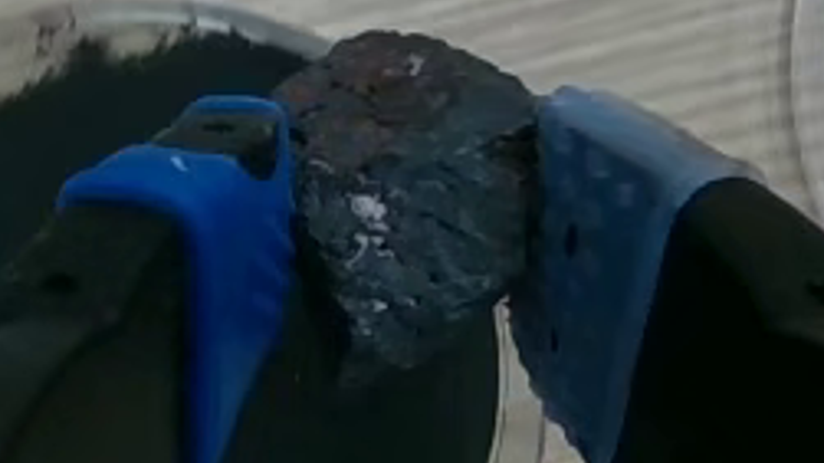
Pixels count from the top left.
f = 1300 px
What's the depth to the mineral @ <408, 178> (centimeters)? Roughly is fine. Digits only.
=> 13
